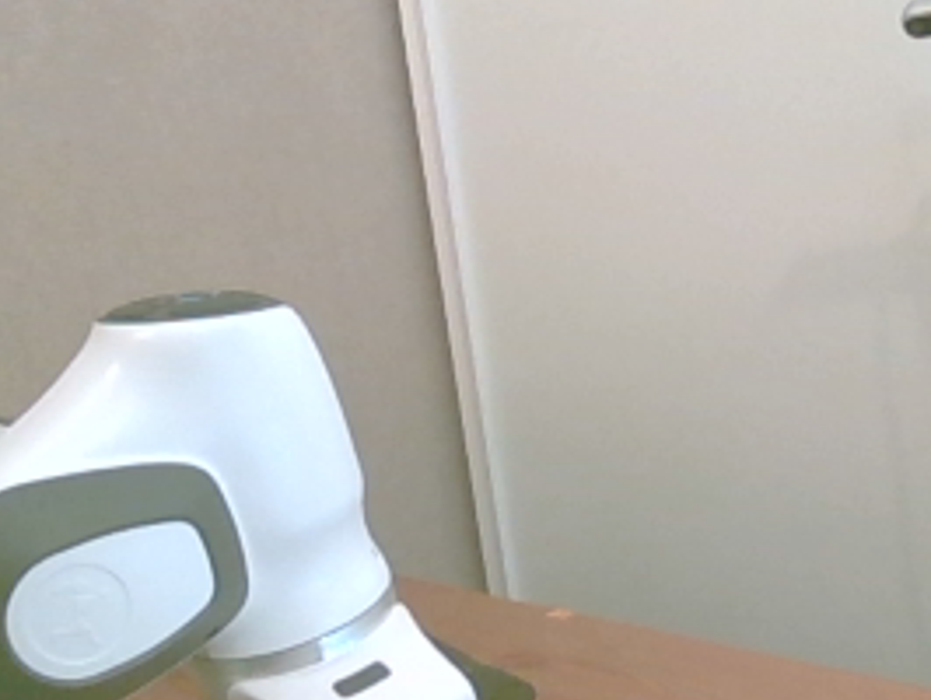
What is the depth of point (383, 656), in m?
0.525
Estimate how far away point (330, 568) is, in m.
0.519
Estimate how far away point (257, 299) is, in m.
0.511
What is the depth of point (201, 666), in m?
0.529
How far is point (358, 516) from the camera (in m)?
0.531
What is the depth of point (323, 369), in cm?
52.0
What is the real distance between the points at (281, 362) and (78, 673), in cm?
12.8
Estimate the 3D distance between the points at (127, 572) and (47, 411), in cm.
6.9
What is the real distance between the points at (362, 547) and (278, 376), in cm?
7.9
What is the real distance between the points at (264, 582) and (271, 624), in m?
0.018
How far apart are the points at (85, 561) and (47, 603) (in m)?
0.018
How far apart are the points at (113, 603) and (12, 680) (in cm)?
3.9
